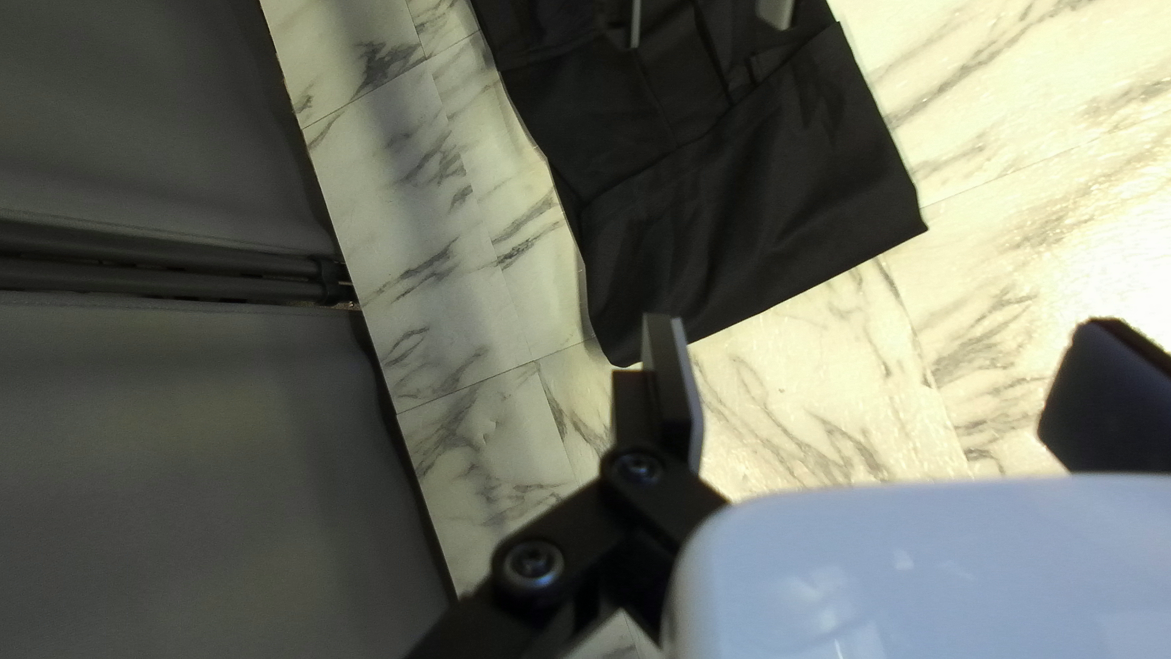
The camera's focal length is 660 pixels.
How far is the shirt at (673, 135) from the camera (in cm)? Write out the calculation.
Real size ≈ 26.0 cm
Opposite edges: (554, 181), (857, 66)
Apparent size = √((857 - 554)² + (181 - 66)²) = 324 px
Distance from the camera = focal length · real size / apparent size = 660 · 26.0 / 324 = 53.0 cm
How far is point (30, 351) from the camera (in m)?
0.39
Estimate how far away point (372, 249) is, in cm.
65.6
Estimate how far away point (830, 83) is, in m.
0.51
